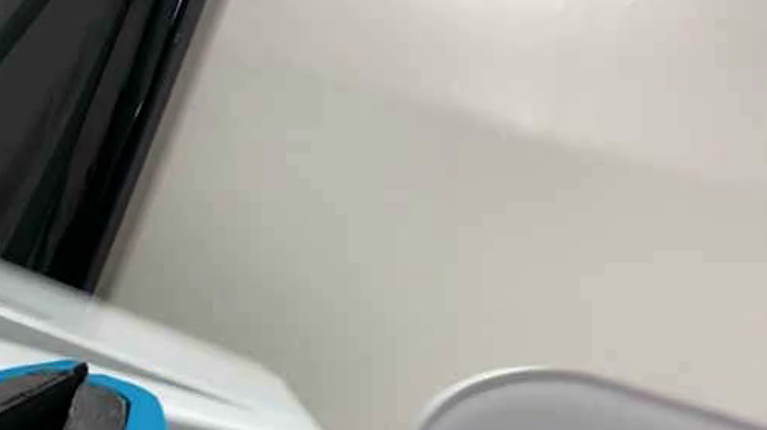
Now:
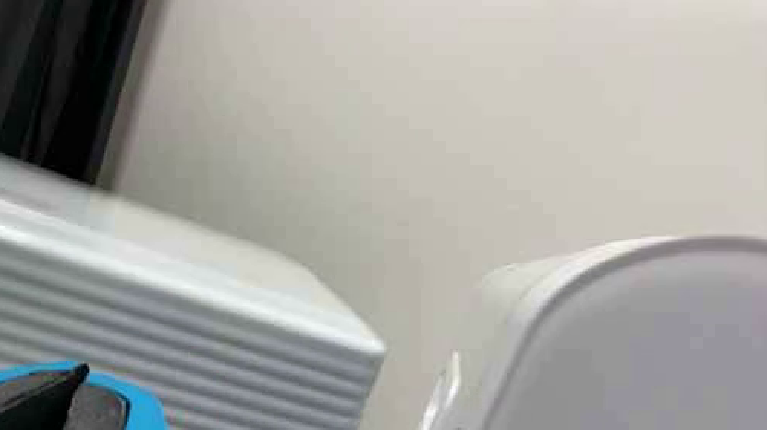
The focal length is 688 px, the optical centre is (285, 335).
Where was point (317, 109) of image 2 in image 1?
[302, 237]
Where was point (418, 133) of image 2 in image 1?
[393, 263]
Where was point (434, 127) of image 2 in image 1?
[407, 259]
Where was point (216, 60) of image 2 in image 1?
[213, 190]
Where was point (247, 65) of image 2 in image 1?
[240, 195]
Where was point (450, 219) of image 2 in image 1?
[421, 342]
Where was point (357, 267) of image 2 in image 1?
[334, 382]
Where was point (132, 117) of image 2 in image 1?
[133, 235]
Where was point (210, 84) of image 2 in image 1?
[206, 211]
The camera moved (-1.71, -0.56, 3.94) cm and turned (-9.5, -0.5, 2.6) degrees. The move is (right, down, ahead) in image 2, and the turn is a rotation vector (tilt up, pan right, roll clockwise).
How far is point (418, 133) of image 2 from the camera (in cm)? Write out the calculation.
In image 1: (393, 263)
Lens distortion: small
With the camera's turn undone = (393, 263) rotated by (9.5, 0.5, -2.6) degrees = (397, 139)
Parallax in x = 397 - 418 = -21 px
Pixels from centre = 397 - 285 = 112 px
Depth = (focal length * move right - pixels from centre * move ahead) / parallax = (688 * (-1.71) - 112 * 3.94) / (-21) = (-1176.48 - 441.28) / (-21) = -1617.76 / (-21) = 77.0 cm
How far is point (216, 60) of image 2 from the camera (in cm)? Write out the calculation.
In image 1: (213, 190)
Lens distortion: small
With the camera's turn undone = (213, 190) rotated by (9.5, 0.5, -2.6) degrees = (206, 69)
Parallax in x = 206 - 216 = -10 px
Pixels from centre = 206 - 285 = -79 px
Depth = (focal length * move right - pixels from centre * move ahead) / parallax = (688 * (-1.71) - (-79) * 3.94) / (-10) = (-1176.48 - (-311.26)) / (-10) = -865.22 / (-10) = 86.5 cm
